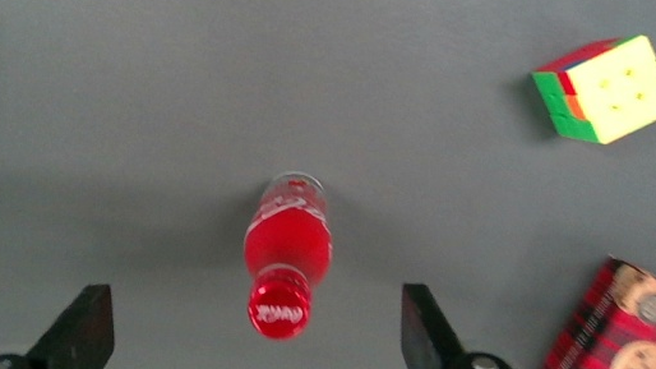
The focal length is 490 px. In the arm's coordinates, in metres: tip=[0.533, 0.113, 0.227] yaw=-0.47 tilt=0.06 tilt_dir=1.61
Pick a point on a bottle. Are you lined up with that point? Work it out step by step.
Bottle: pixel (286, 245)
Where the gripper would land: (281, 167)
Gap right in the image ≈ 0.007 m
Gap up in the image ≈ -0.020 m
Image right, in the arm's axes = (cos(yaw), sin(yaw)) = (cos(-0.47), sin(-0.47)) = (0.892, -0.453)
Image up, in the arm's axes = (-sin(yaw), cos(yaw)) = (0.453, 0.892)
Move = gap right × image right + gap up × image up = 0.007 × (0.892, -0.453) + (-0.020) × (0.453, 0.892) = (-0.003, -0.021) m
Target = tip + move = (0.533, 0.113) + (-0.003, -0.021) = (0.530, 0.092) m
Distance to move = √((-0.003)² + (-0.021)²) = 0.021 m
Lined up (within 0.02 m)? 0.021 ≥ 0.02, so no
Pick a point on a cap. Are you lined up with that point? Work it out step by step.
Cap: pixel (281, 290)
Where the gripper would land: (281, 167)
Gap right in the image ≈ 0.006 m
Gap up in the image ≈ -0.027 m
Image right, in the arm's axes = (cos(yaw), sin(yaw)) = (cos(-0.47), sin(-0.47)) = (0.892, -0.453)
Image up, in the arm's axes = (-sin(yaw), cos(yaw)) = (0.453, 0.892)
Move = gap right × image right + gap up × image up = 0.006 × (0.892, -0.453) + (-0.027) × (0.453, 0.892) = (-0.007, -0.027) m
Target = tip + move = (0.533, 0.113) + (-0.007, -0.027) = (0.526, 0.086) m
Distance to move = √((-0.007)² + (-0.027)²) = 0.028 m
Lined up (within 0.02 m)? 0.028 ≥ 0.02, so no
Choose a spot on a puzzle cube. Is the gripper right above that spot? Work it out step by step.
Puzzle cube: pixel (606, 88)
Where the gripper would land: (281, 167)
Gap right in the image ≈ 0.224 m
Gap up in the image ≈ 0.059 m
Image right, in the arm's axes = (cos(yaw), sin(yaw)) = (cos(-0.47), sin(-0.47)) = (0.892, -0.453)
Image up, in the arm's axes = (-sin(yaw), cos(yaw)) = (0.453, 0.892)
Move = gap right × image right + gap up × image up = 0.224 × (0.892, -0.453) + 0.059 × (0.453, 0.892) = (0.227, -0.049) m
Target = tip + move = (0.533, 0.113) + (0.227, -0.049) = (0.760, 0.064) m
Distance to move = √(0.227² + (-0.049)²) = 0.232 m
Lined up (within 0.02 m)? 0.232 ≥ 0.02, so no
